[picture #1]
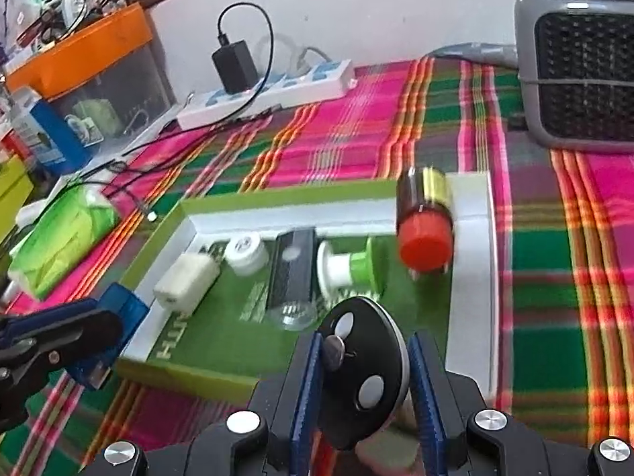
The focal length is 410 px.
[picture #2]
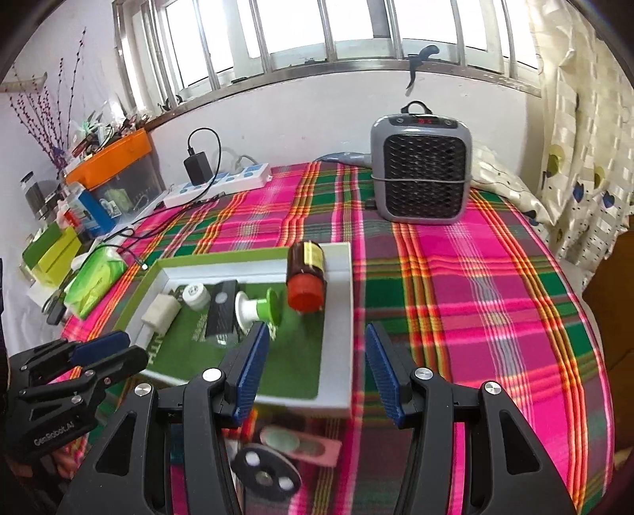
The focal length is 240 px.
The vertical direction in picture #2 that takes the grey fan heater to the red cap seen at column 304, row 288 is down.
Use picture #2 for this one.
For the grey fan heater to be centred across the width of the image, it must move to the left.
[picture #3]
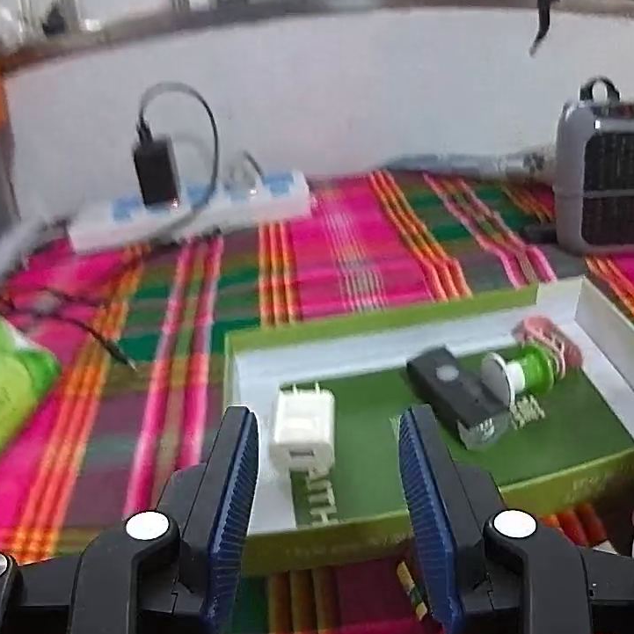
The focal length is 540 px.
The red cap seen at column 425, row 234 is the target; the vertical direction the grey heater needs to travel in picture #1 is down.
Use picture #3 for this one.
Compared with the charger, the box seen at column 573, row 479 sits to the right in the photo.
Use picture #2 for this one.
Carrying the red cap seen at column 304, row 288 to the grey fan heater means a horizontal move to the right in the frame.
